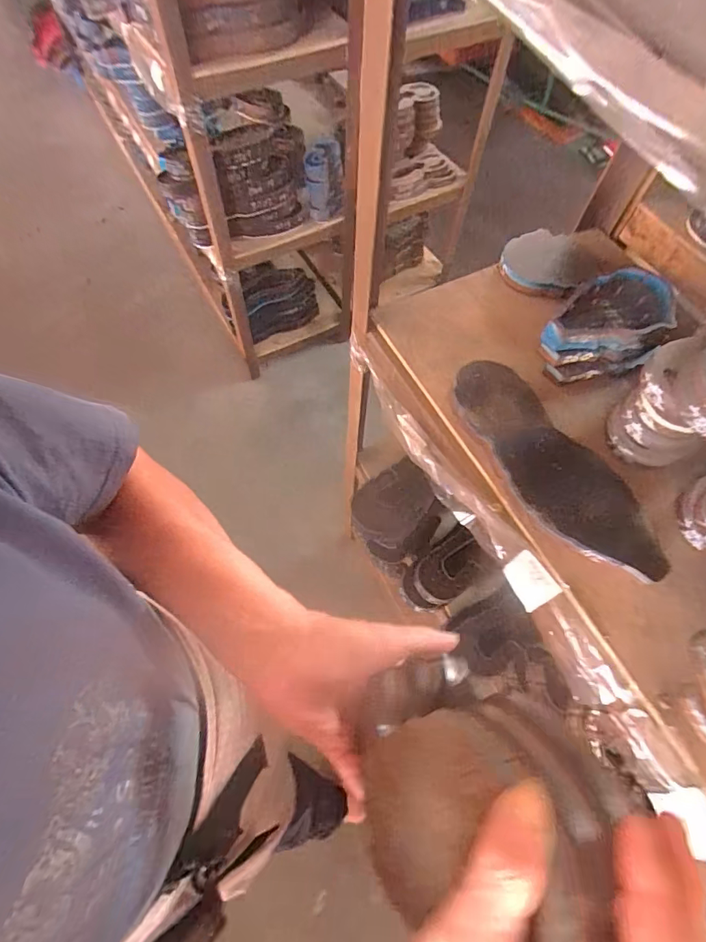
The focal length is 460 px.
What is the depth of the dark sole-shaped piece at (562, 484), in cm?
48.6
